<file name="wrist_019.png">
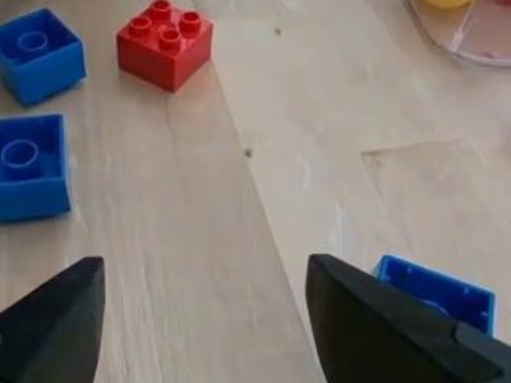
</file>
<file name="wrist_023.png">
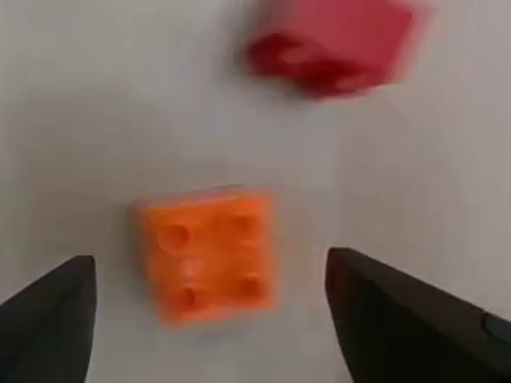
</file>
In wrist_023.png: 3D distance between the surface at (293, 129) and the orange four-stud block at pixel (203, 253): 4.7cm
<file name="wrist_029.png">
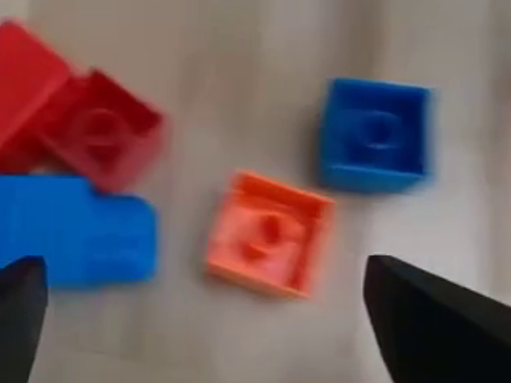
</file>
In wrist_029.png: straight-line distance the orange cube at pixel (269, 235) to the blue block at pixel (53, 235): 6.5cm
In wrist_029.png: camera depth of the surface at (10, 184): 14.1cm
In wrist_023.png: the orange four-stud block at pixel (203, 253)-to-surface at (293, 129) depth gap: 2.4cm
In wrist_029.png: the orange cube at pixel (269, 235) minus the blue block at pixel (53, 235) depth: 2.3cm
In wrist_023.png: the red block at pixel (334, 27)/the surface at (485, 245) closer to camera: The red block at pixel (334, 27)
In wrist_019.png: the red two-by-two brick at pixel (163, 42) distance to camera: 21.7cm
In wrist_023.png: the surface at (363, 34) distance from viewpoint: 12.5cm
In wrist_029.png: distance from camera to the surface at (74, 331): 16.1cm
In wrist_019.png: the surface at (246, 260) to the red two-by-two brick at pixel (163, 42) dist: 10.1cm
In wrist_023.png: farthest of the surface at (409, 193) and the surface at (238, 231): The surface at (409, 193)
